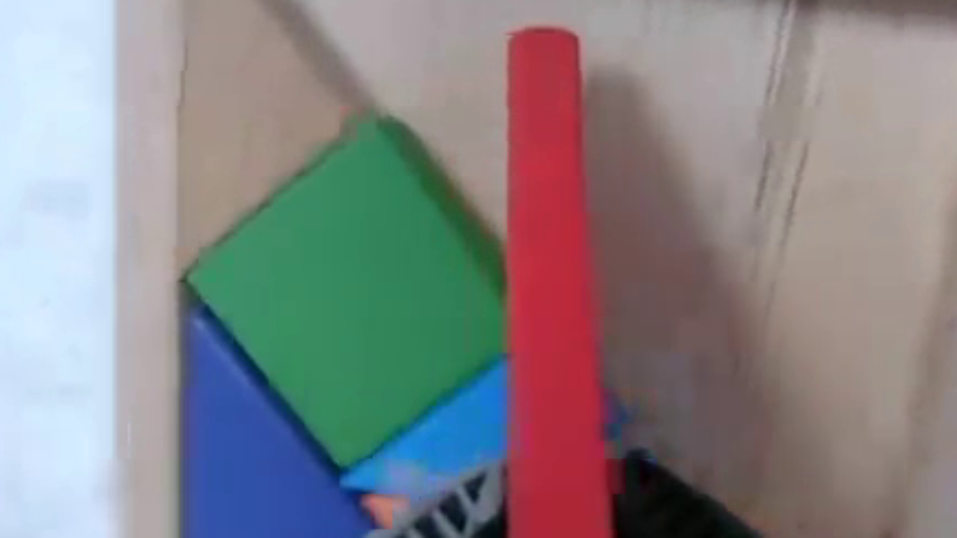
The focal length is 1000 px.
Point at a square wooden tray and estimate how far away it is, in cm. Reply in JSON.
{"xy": [843, 80], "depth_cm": 12.6}
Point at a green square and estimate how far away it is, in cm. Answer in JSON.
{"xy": [358, 285], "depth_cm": 13.8}
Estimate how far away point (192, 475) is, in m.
0.15
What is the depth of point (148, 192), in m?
0.14
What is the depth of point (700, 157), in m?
0.13
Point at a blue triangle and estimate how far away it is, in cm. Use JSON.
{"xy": [265, 510], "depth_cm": 15.1}
